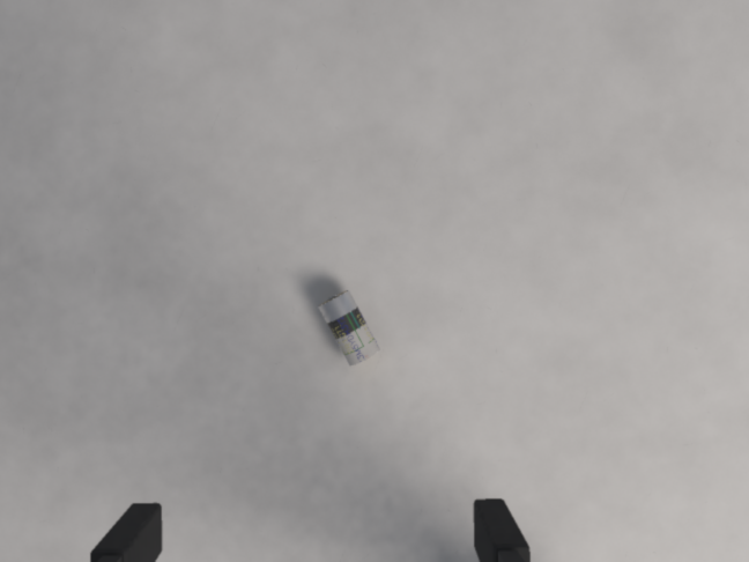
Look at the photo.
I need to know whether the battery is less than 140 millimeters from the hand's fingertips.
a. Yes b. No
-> b
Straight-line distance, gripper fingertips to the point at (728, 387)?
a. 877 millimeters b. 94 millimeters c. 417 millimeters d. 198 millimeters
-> c
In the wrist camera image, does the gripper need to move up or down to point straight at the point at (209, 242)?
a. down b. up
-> b
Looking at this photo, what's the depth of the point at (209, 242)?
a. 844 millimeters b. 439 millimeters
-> b
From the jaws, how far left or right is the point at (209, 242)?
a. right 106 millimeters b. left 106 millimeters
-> b
